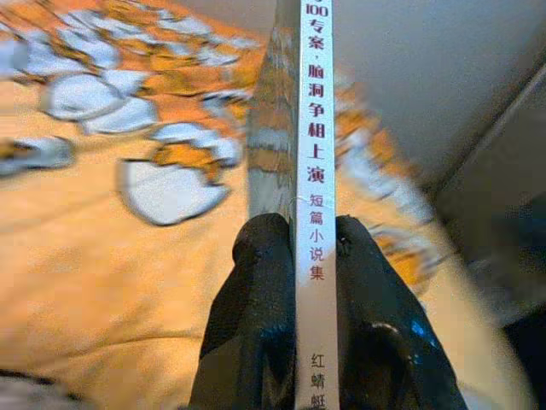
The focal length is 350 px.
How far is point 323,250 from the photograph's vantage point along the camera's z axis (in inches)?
2.86

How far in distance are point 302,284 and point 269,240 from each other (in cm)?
1.4

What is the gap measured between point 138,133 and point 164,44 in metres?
0.45

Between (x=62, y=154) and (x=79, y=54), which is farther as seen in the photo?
(x=79, y=54)

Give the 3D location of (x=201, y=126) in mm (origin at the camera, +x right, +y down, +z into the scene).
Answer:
(-123, -130, 571)

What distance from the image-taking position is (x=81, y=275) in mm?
307

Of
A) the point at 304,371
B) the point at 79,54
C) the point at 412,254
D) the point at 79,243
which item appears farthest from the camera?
the point at 79,54

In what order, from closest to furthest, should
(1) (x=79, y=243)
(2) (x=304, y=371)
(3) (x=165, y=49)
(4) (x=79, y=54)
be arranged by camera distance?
(2) (x=304, y=371) → (1) (x=79, y=243) → (4) (x=79, y=54) → (3) (x=165, y=49)

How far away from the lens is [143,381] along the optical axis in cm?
27.8

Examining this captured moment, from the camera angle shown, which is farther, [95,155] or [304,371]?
[95,155]

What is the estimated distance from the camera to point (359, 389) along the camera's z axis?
0.198 feet

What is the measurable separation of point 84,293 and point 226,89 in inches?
22.05

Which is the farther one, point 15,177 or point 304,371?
point 15,177

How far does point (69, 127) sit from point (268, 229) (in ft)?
1.56

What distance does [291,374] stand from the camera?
2.41 inches

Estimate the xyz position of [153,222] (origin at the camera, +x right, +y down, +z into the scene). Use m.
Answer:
(-0.135, 0.018, 0.382)

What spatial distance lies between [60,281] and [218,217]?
0.18 metres

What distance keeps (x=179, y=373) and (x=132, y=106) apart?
42.5 cm

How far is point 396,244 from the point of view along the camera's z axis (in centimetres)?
48.6

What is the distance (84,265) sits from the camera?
0.32 metres

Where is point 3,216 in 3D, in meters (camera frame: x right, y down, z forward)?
(-0.255, 0.010, 0.323)

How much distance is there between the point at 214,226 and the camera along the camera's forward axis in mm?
407

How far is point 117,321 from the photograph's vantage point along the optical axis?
0.29 meters
